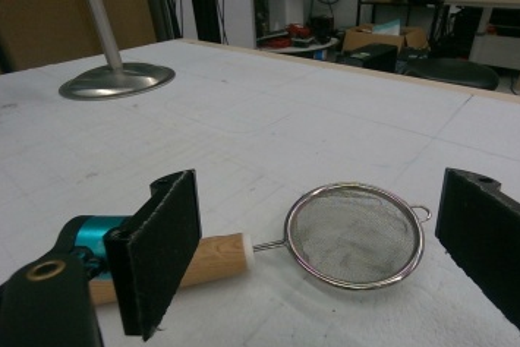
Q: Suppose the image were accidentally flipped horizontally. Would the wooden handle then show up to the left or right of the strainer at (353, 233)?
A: right
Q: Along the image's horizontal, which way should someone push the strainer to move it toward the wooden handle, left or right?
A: left
